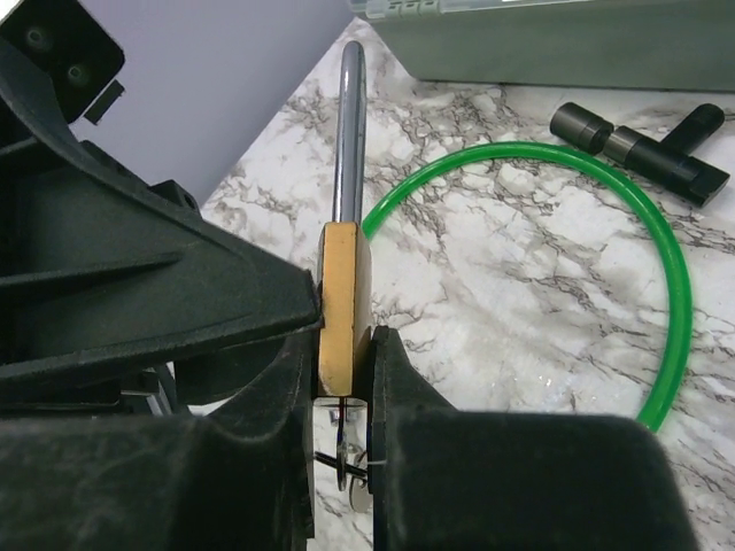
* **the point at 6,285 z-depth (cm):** 10.1
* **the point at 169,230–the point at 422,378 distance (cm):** 7.3
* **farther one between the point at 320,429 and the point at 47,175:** point at 47,175
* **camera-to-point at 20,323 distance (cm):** 11.1
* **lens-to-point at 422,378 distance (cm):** 9.7
